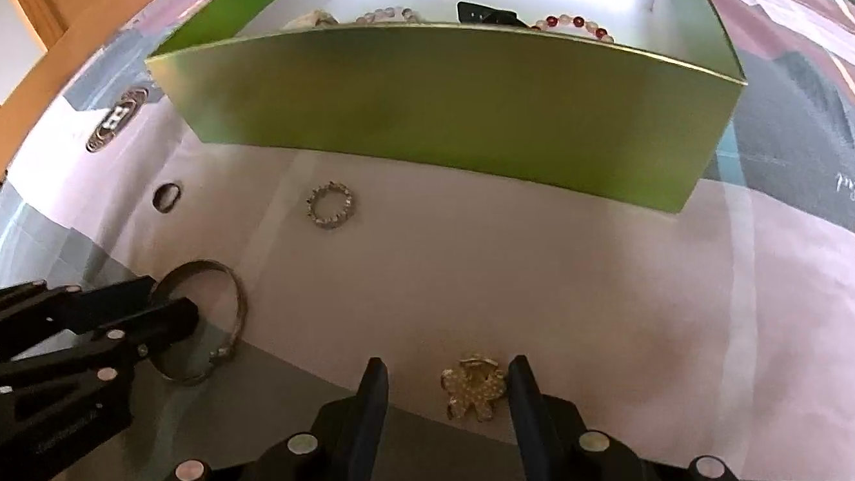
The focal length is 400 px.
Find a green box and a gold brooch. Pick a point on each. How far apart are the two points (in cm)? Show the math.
Green box: at (456, 105), depth ≈ 13.7 cm
Gold brooch: at (472, 386), depth ≈ 12.7 cm
Offset in the image plane ≈ 9.9 cm
Depth offset = 13.7 − 12.7 = 1.0 cm
Total distance = √(offset in the image plane² + depth offset²) = √(9.9² + 1.0²) = 10.0 cm
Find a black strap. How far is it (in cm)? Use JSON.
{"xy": [489, 14], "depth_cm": 20.9}
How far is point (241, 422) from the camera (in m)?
0.13
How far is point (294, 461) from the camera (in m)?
0.07
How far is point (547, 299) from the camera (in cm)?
13.9
